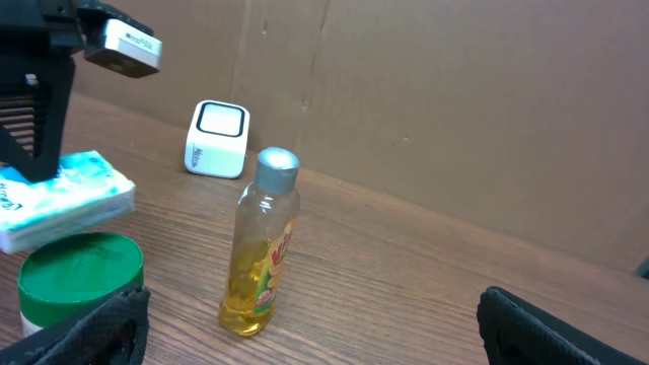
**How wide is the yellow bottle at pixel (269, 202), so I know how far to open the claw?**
0.041 metres

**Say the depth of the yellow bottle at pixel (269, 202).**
0.240 metres

